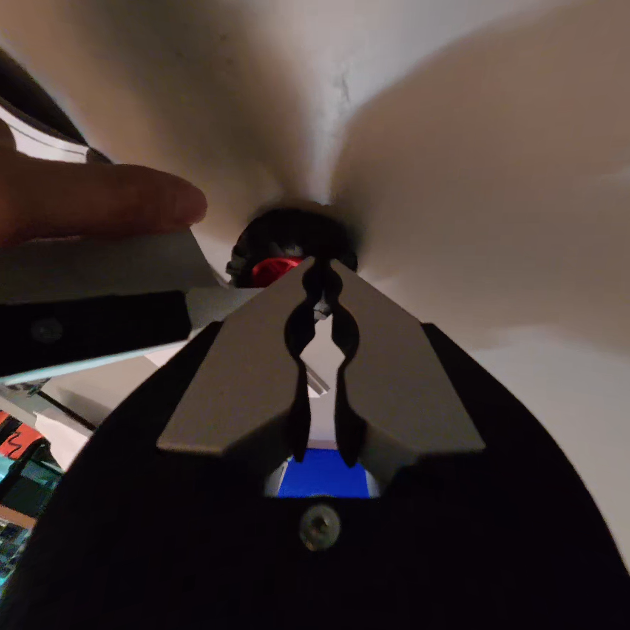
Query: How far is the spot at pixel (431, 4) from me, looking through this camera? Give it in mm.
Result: Around 90 millimetres
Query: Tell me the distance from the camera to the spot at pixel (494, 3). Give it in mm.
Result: Around 86 millimetres
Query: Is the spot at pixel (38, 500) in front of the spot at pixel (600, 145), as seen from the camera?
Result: No
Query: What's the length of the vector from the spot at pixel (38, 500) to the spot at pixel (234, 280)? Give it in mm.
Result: Around 1895 millimetres
